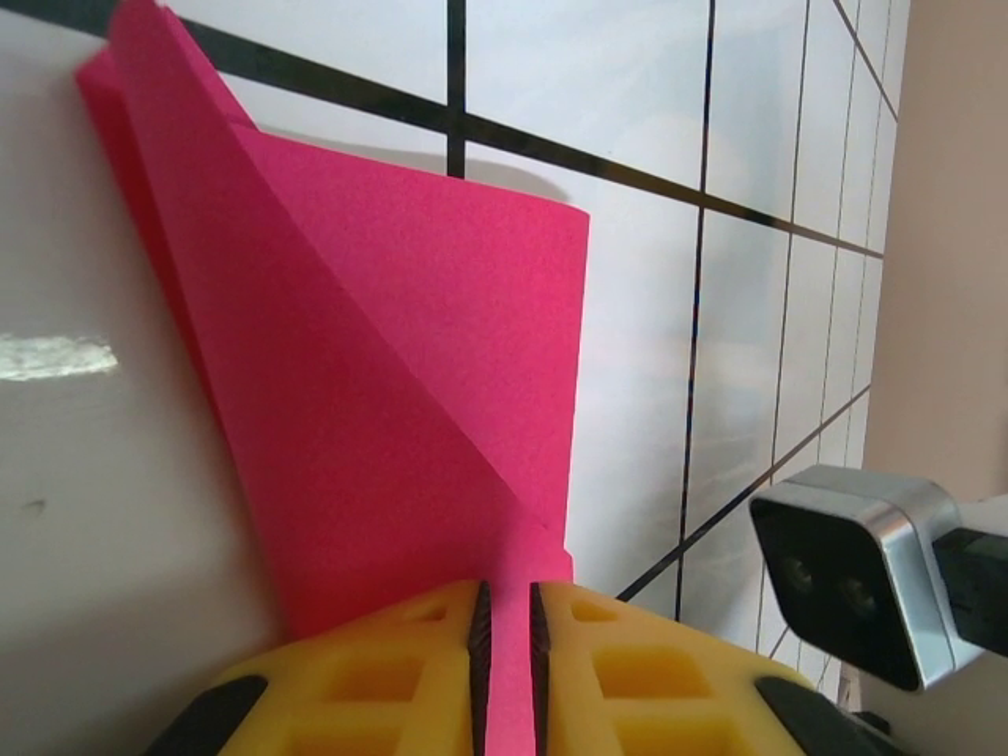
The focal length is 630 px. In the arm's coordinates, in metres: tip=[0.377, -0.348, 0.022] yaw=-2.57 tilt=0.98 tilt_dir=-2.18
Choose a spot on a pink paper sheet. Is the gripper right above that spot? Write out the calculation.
Pink paper sheet: at (380, 315)
Where the gripper would land: (487, 600)
Gap right in the picture: about -0.018 m
Gap up in the picture: about 0.045 m
Picture right, in the arm's axes = (cos(yaw), sin(yaw)) = (cos(-2.57), sin(-2.57)) = (-0.841, -0.541)
Picture up, in the arm's axes = (-sin(yaw), cos(yaw)) = (0.541, -0.841)
Move = gap right * picture right + gap up * picture up = -0.018 * (-0.841, -0.541) + 0.045 * (0.541, -0.841) = (0.039, -0.028) m
Goal = tip + move = (0.377, -0.348) + (0.039, -0.028) = (0.416, -0.376) m
Length of the move = sqrt(0.039^2 + (-0.028)^2) = 0.048 m
Lined up (within 0.02 m)? 0.048 >= 0.02, so no
